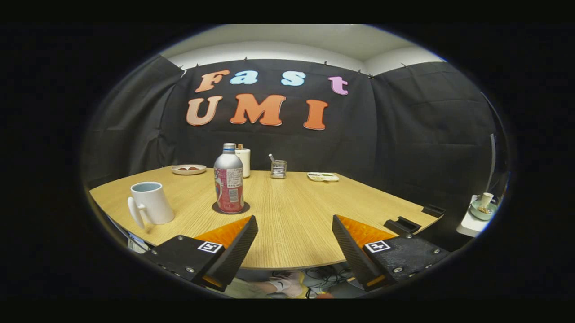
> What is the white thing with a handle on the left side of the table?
A mug.
> Tell me the distance from the viewpoint to point column 225, row 65. Give it in meters. Number only.
0.827
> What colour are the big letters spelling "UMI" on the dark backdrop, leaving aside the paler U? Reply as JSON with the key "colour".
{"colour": "orange"}
> Please determine whether point column 193, row 113 is closer to the camera than the dark round coaster at column 245, row 208. True or false?
false
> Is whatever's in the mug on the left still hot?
I can't tell the temperature of anything in the mug from a photo.
> Judging from the image, how far is point column 231, row 108 from the dark round coaster at column 245, row 208 in meters? Number only.
0.842
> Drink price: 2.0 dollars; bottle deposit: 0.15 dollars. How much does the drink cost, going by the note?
2.0 dollars
